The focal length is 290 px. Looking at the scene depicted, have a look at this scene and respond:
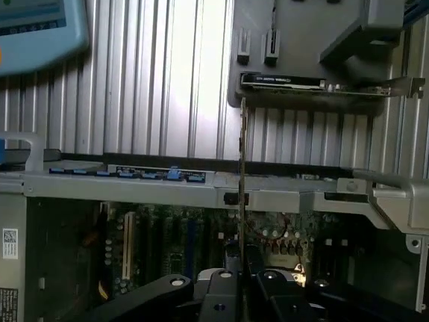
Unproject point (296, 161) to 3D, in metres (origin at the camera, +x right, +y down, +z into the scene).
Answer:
(0.111, 0.000, 0.396)

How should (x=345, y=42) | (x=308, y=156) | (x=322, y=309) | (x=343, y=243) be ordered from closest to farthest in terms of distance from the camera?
1. (x=322, y=309)
2. (x=345, y=42)
3. (x=343, y=243)
4. (x=308, y=156)

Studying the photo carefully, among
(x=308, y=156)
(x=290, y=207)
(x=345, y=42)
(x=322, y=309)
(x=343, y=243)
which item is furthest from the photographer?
(x=308, y=156)

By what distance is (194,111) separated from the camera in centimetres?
39.8

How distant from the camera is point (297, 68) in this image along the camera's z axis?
0.38 meters

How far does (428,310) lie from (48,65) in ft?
1.54

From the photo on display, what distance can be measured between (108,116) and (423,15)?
37.6cm

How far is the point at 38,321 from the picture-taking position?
269 mm

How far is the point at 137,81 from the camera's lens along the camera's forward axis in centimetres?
39.8

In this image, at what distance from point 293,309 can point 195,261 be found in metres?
0.32

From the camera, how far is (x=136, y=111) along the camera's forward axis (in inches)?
15.67

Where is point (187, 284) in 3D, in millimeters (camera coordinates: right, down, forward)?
(-9, 42, 99)

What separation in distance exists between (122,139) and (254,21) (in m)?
0.23

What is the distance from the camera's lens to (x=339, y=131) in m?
0.39

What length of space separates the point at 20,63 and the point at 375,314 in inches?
17.03

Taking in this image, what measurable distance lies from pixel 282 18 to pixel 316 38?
52mm

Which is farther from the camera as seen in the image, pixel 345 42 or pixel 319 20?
pixel 319 20

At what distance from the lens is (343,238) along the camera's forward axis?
0.38 meters

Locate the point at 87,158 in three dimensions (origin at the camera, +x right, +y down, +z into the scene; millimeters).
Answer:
(-173, -3, 399)

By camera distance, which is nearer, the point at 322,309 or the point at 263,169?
the point at 322,309

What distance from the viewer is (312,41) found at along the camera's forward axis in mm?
381

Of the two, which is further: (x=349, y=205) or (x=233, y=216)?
(x=233, y=216)

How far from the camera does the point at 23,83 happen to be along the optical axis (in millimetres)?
403
